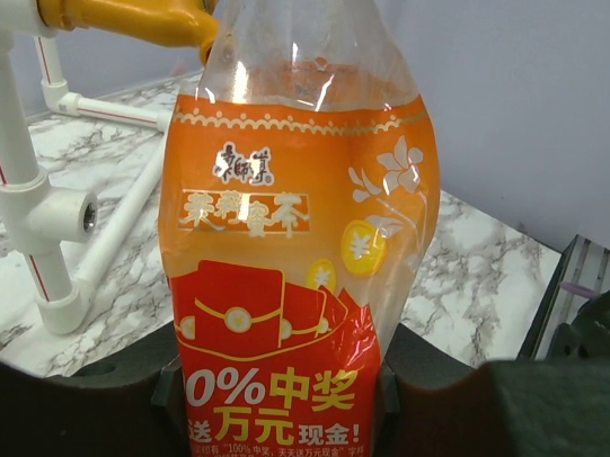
Question: Estimate the camera's range to the surface at (78, 200). Round it.
Answer: Around 30 centimetres.

Question: Is the surface at (418, 173) less than 6 centimetres out from the lens? True or false?
Answer: False.

Question: Checking: how far is the surface at (19, 29) from my camera right now? Round it.
Answer: Around 22 centimetres.

Question: As seen in the photo, which lies farther from the camera: the surface at (238, 36) or the surface at (582, 154)?
Answer: The surface at (582, 154).

Question: How far is the surface at (143, 417) from where the picture was taken? Round it.
Answer: Around 6 centimetres.

Question: Checking: how far is the surface at (334, 310) from my camera right now? Round it.
Answer: Around 7 centimetres.

